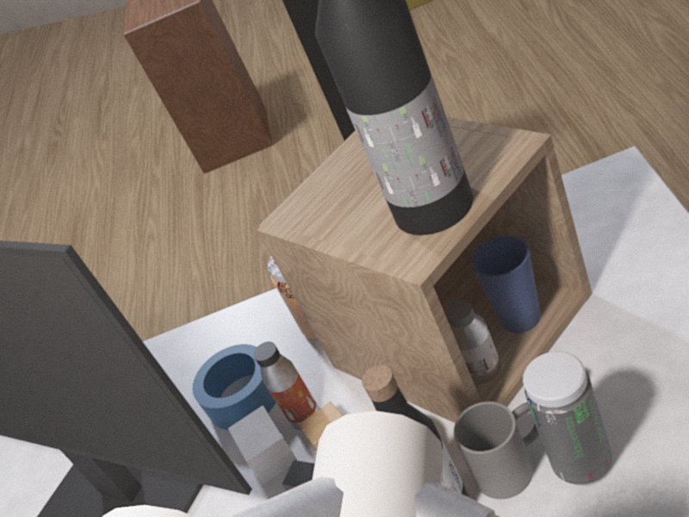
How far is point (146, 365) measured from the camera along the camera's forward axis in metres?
0.807

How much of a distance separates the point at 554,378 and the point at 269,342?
364mm

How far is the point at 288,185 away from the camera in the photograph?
2.919m

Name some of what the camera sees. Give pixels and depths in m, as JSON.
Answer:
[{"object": "bottle", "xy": [285, 383], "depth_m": 1.097}]

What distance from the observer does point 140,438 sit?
94.2 centimetres

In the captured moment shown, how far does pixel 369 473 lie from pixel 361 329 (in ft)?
1.656

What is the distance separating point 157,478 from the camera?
1.165m

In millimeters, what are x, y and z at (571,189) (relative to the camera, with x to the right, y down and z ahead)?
(325, -99, 1301)

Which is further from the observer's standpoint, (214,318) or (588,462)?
(214,318)

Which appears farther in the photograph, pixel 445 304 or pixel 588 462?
pixel 445 304

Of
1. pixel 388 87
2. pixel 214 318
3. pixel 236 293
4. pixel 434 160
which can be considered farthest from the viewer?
pixel 236 293

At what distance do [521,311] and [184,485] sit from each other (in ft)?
1.545

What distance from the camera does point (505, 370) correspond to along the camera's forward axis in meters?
1.084

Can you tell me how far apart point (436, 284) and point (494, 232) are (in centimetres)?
12.1

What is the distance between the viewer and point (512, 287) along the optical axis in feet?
3.469

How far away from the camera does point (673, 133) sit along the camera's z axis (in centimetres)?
243.8

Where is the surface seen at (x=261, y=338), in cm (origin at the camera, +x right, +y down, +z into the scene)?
(-11.9, 11.5, 130.6)

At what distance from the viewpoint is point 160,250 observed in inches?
114.66
